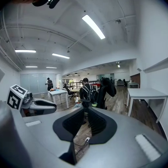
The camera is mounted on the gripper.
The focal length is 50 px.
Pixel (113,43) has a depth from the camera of 213 cm.
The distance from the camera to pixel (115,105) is 184 cm.
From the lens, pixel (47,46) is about 241 cm away.
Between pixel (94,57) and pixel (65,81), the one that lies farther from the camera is pixel (65,81).
